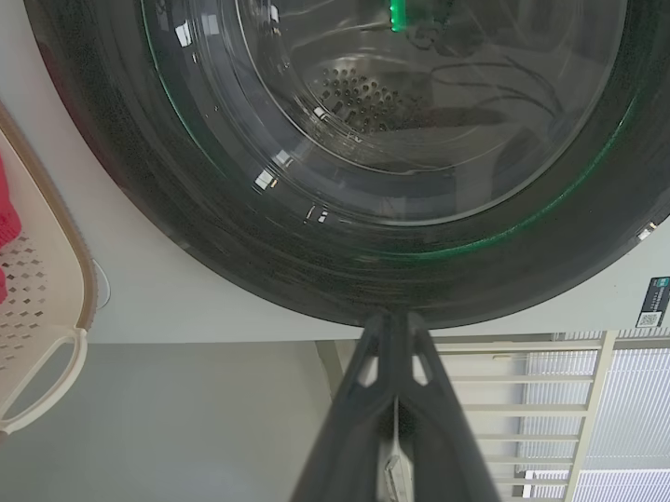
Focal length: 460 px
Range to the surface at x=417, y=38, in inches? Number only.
12.8
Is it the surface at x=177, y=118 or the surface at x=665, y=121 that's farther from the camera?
surface at x=177, y=118
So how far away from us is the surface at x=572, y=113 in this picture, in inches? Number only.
11.9
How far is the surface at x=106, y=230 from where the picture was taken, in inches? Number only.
17.9
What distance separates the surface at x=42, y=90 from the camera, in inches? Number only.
15.0
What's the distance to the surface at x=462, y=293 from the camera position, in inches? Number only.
14.0
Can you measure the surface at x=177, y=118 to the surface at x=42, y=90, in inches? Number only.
5.2
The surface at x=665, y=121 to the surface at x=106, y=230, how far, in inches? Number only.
18.8
